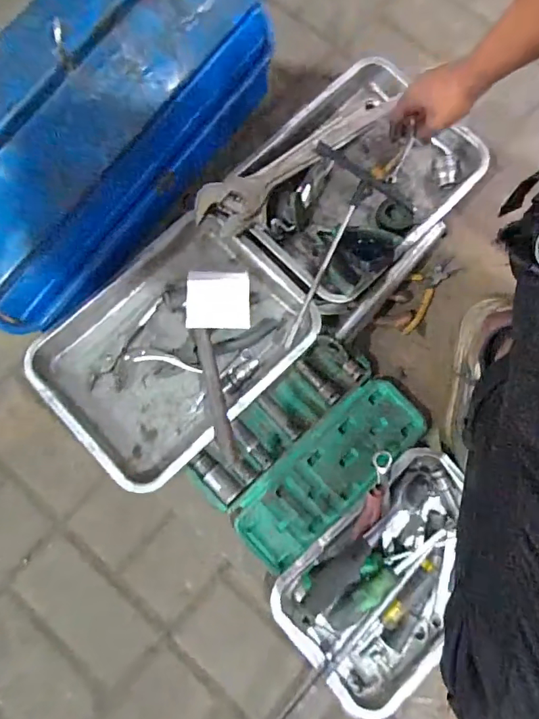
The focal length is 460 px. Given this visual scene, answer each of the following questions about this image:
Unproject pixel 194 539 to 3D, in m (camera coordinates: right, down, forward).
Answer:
(-0.102, 0.246, 0.628)

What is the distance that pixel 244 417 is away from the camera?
2.083 feet

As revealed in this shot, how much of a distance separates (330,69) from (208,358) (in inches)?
21.97

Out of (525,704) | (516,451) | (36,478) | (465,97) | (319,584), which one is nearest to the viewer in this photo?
(525,704)

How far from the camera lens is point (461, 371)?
61.3 centimetres

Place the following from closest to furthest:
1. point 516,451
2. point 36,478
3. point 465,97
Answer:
1. point 516,451
2. point 465,97
3. point 36,478

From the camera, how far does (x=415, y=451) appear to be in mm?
628

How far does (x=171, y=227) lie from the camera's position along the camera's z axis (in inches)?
26.45

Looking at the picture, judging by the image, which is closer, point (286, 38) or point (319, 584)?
point (319, 584)

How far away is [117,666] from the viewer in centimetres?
60.6

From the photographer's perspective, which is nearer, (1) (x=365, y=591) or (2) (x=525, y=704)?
(2) (x=525, y=704)

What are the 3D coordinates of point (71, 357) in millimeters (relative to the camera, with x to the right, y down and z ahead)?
(-281, -2, 657)

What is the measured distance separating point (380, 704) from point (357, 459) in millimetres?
297

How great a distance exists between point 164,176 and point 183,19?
0.586 ft

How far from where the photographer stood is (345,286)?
651 mm

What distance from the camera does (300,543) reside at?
2.019ft

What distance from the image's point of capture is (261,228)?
0.66 metres

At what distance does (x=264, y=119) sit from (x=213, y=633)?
77.4 cm

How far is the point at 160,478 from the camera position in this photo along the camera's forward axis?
1.975 ft

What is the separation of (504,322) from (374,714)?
0.51 metres

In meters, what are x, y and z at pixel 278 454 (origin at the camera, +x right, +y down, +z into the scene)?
(0.012, 0.131, 0.635)

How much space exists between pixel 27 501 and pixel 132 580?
0.19 m

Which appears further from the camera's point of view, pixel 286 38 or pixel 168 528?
pixel 286 38
